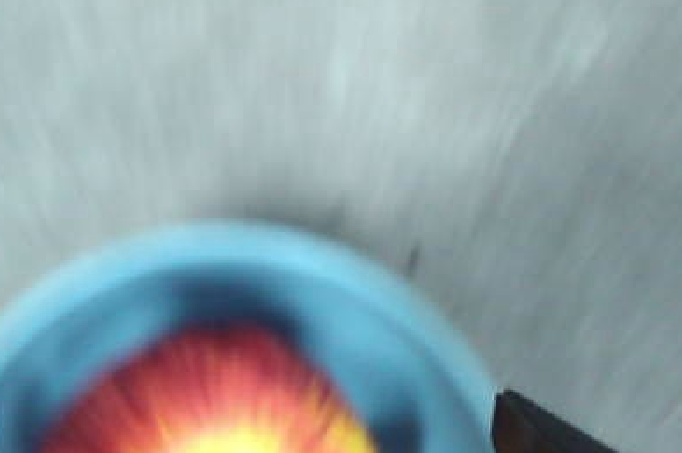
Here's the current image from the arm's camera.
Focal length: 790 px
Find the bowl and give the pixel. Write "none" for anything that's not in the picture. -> x=440, y=425
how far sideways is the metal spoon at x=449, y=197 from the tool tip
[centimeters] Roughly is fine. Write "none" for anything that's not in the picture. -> none
